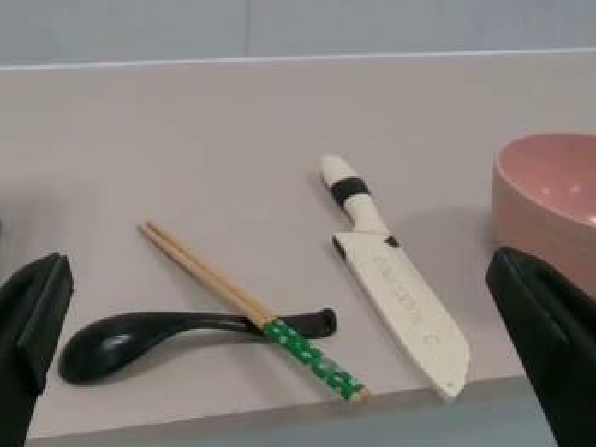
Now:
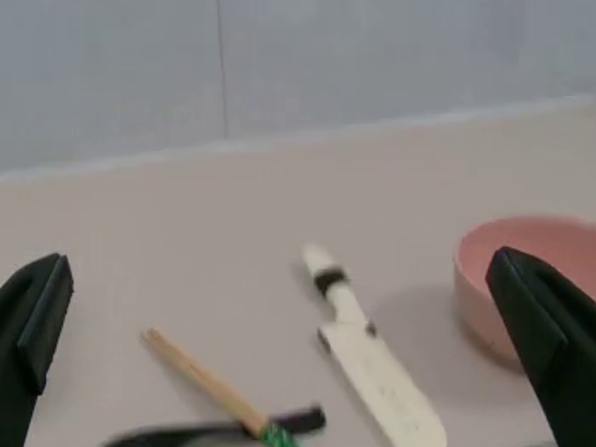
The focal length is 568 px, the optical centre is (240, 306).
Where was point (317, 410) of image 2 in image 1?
[328, 316]
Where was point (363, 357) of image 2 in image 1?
[382, 267]
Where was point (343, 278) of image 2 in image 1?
[363, 191]
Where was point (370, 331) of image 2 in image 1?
[391, 242]
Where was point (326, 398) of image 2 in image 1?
[338, 302]
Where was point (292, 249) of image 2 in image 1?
[309, 159]
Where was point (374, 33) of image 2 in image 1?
out of view
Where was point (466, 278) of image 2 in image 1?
[509, 183]
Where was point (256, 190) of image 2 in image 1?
[273, 103]
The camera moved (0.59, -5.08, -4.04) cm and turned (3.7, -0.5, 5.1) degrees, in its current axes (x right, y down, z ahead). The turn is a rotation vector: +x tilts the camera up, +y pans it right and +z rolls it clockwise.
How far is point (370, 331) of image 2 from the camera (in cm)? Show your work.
Match in image 1: (391, 242)
Lens distortion: small
Without the rotation = (391, 242) rotated by (-3.7, 0.5, -5.1) degrees = (391, 265)
Disparity in y = 265 − 331 = -66 px
Pixels from centre = 265 − 306 = -41 px
Depth = (focal length × move down − pixels from centre × move ahead) / disparity = (568 × (-5.08) − (-41) × (-4.04)) / (-66) = (-2885.44 − 165.64) / (-66) = -3051.08 / (-66) = 46.2 cm
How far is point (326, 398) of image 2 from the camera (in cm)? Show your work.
Match in image 1: (338, 302)
Lens distortion: small
Without the rotation = (338, 302) rotated by (-3.7, 0.5, -5.1) degrees = (344, 330)
Disparity in y = 330 − 398 = -68 px
Pixels from centre = 330 − 306 = 24 px
Depth = (focal length × move down − pixels from centre × move ahead) / disparity = (568 × (-5.08) − 24 × (-4.04)) / (-68) = (-2885.44 − (-96.96)) / (-68) = -2788.48 / (-68) = 41.0 cm
